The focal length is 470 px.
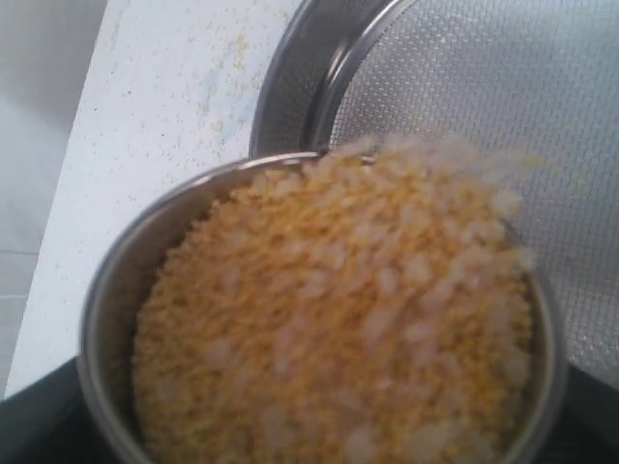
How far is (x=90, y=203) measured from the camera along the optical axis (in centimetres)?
40.1

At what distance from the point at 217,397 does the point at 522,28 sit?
19.9cm

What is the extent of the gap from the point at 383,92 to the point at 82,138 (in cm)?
29.7

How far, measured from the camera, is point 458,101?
219 millimetres

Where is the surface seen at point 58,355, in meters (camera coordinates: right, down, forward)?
(-0.207, 0.120, 0.400)

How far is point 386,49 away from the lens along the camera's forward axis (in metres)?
0.240

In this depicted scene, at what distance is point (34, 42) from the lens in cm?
43.8

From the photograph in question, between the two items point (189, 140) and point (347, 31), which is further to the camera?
point (189, 140)

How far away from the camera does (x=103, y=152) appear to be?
39.9 cm

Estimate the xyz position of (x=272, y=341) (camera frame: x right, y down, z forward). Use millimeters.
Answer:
(-6, 22, 79)

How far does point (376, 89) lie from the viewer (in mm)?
243

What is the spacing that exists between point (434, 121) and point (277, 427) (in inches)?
7.27

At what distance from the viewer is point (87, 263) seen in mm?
392

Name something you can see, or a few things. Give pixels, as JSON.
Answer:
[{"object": "grains", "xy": [339, 319]}]

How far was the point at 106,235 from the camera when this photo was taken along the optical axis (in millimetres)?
380

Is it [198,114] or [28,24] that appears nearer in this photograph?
[198,114]

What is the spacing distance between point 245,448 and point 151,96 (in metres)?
0.350

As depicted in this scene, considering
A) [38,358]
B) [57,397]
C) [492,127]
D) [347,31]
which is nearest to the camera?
[57,397]
